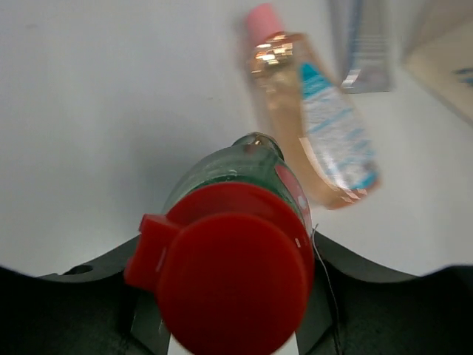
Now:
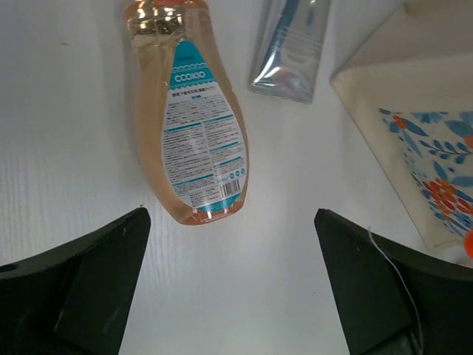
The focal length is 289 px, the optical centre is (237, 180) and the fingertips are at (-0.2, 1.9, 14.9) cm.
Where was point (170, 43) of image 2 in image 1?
[292, 69]
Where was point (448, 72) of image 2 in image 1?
out of view
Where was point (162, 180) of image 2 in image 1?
[313, 176]
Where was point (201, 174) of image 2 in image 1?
[344, 159]
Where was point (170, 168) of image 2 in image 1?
[320, 161]
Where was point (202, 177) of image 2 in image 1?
[346, 162]
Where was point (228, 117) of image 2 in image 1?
[349, 111]
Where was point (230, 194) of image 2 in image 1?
[371, 171]
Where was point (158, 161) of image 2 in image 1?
[306, 161]
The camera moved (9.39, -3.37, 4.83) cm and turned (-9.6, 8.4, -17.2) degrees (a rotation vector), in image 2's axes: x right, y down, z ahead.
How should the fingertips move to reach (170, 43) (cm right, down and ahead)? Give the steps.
Match in image 1: (292, 69)
Lens distortion: small
With the camera's turn undone = (292, 69) rotated by (9.6, -8.4, 17.2) degrees = (291, 30)
Parallax in x = 291 − 170 = 121 px
Pixels from centre = 291 − 237 = 54 px
Depth = (focal length × move right − pixels from centre × move ahead) ÷ parallax = (289 × 9.39 − 54 × 4.83) ÷ 121 = (2713.71 − 260.82) ÷ 121 = 2452.89 ÷ 121 = 20.3 cm
Right of the camera = (x − centre x) × depth ÷ focal length = (170 − 237) × 20.3 ÷ 289 = -4.7 cm
Down from the camera = (y − centre y) × depth ÷ focal length = (43 − 180) × 20.3 ÷ 289 = -9.6 cm
Offset = (right, down, depth) − fingertips = (-4.7, -9.6, 20.3) − (-0.2, 1.9, 14.9) = (-4.5, -11.5, 5.4) cm
Between the fingers? no
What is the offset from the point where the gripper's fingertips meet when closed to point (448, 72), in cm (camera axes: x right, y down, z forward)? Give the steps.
Match in image 1: out of view, so can't triangulate
Estimated depth ≈ 22.2 cm
Right of the camera ≈ 16.4 cm
Down from the camera ≈ -8.4 cm
Offset = (right, down, depth) − fingertips = (16.4, -8.4, 22.2) − (-0.2, 1.9, 14.9) = (16.6, -10.3, 7.3) cm
Between the fingers? no
